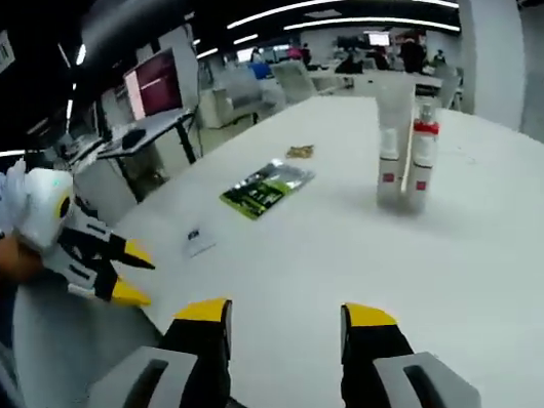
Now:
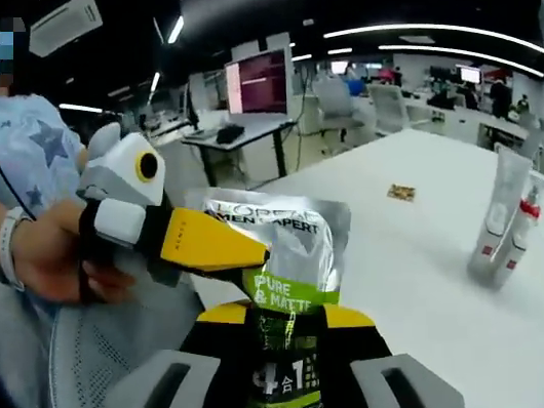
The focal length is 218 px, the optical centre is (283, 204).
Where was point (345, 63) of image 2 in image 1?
[251, 49]
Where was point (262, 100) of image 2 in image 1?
[160, 100]
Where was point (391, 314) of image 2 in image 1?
[299, 260]
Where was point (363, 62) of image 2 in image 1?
[271, 45]
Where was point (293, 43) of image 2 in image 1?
[197, 40]
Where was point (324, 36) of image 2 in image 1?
[228, 27]
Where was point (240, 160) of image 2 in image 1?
[158, 166]
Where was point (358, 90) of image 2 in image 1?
[264, 73]
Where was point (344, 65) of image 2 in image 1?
[250, 51]
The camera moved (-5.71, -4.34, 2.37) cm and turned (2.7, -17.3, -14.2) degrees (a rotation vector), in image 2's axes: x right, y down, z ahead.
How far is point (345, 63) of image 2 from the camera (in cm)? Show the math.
In image 1: (251, 49)
Lens distortion: too large to triangulate
Estimated depth ≈ 420.3 cm
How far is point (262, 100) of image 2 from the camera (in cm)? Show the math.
In image 1: (160, 100)
Lens distortion: too large to triangulate
Estimated depth ≈ 68.1 cm
